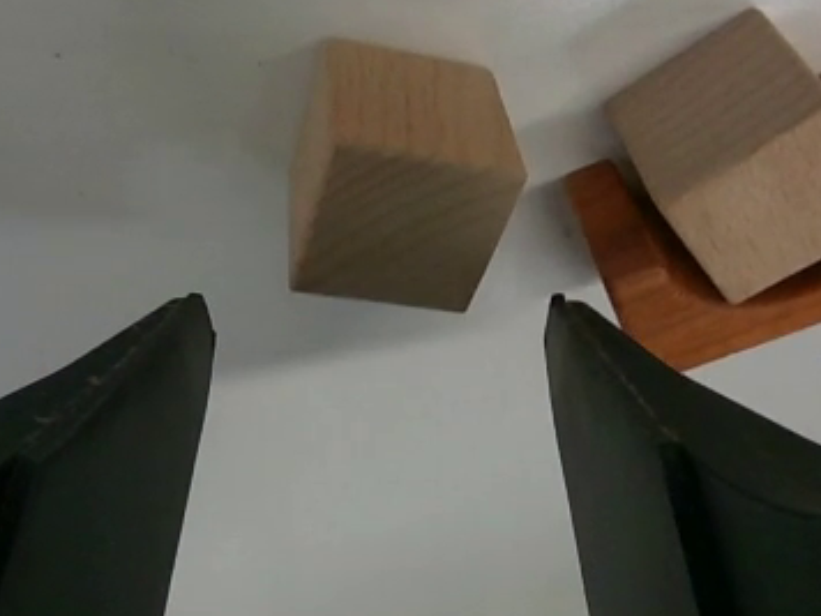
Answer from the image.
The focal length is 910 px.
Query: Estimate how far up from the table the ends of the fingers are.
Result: 0.026 m.
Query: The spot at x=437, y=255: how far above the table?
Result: 0.029 m.
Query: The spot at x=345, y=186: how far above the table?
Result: 0.028 m.
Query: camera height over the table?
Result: 0.131 m.
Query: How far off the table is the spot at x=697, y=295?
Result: 0.028 m.
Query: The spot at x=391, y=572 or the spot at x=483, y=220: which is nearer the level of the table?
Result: The spot at x=391, y=572.
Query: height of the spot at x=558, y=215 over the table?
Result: 0.000 m.
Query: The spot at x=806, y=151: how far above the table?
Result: 0.029 m.
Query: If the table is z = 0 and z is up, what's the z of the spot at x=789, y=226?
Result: 0.029 m.
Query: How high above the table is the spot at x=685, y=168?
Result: 0.024 m.
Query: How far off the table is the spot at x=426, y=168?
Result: 0.028 m.
